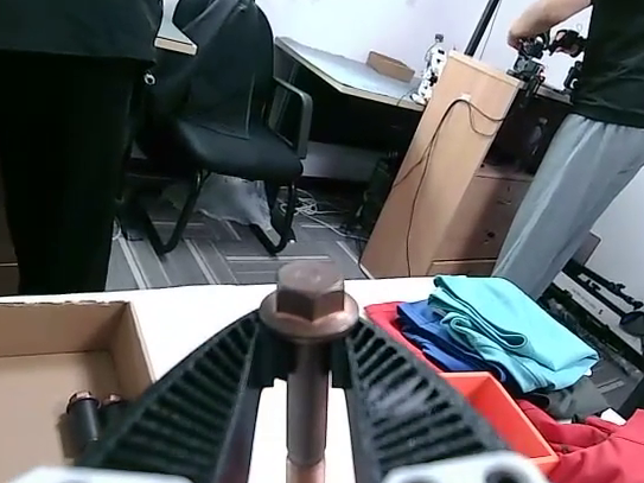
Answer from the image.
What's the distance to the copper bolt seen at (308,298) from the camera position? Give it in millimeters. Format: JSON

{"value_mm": 113}

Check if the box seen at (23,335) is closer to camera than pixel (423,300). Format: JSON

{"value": true}

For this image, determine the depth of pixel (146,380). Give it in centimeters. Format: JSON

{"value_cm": 37}

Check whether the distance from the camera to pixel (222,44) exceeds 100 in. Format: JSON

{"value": false}

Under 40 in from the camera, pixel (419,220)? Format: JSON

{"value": false}

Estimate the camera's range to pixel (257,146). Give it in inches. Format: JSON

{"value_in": 68}

